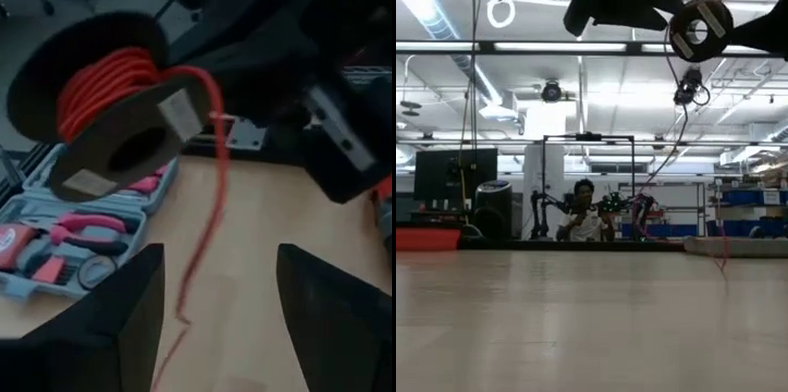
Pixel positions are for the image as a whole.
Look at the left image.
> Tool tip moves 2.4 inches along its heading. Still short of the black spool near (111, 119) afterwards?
No.
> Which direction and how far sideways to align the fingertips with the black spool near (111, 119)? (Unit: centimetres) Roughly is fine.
4 centimetres to the left.
